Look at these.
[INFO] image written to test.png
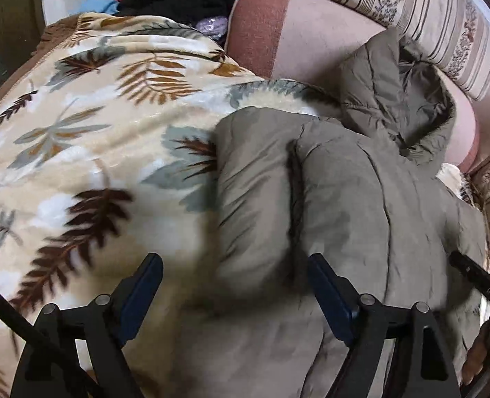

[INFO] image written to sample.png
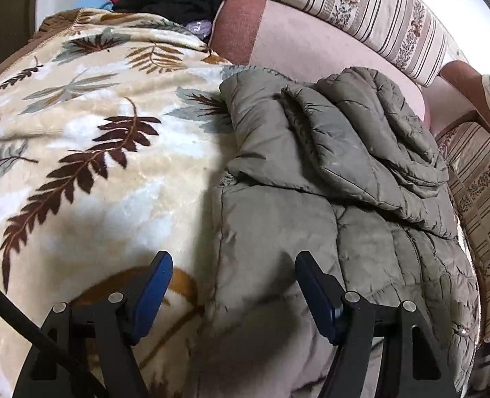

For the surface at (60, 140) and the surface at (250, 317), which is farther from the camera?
The surface at (60, 140) is further away.
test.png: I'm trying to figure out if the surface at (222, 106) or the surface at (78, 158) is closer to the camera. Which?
I'd say the surface at (78, 158).
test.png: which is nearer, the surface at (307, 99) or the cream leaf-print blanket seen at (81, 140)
The cream leaf-print blanket seen at (81, 140) sits closer.
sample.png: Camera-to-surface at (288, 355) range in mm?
I'd estimate 94 millimetres.
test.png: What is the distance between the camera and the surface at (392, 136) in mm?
250 millimetres.
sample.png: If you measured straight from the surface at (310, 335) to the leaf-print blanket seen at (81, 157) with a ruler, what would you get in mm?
Roughly 224 millimetres in a straight line.
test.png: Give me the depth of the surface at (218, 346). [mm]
Somewhere near 112 millimetres.
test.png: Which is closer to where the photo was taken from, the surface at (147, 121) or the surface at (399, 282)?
The surface at (399, 282) is in front.
